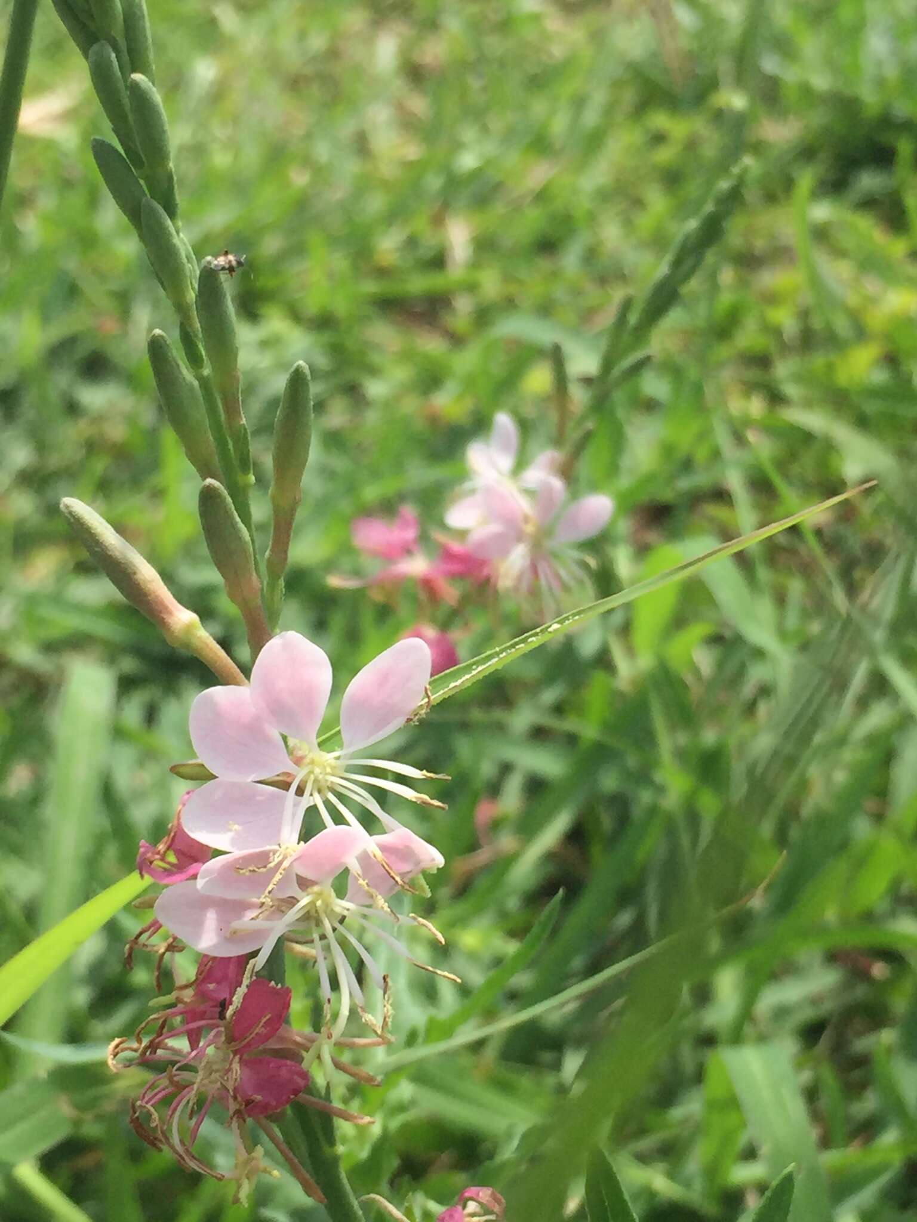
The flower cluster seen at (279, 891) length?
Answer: It measures roughly 1.1 inches.
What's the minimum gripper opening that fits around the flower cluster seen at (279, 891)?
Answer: Approximately 0.6 inches.
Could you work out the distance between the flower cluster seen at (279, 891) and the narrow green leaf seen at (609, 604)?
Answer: ~0.9 inches
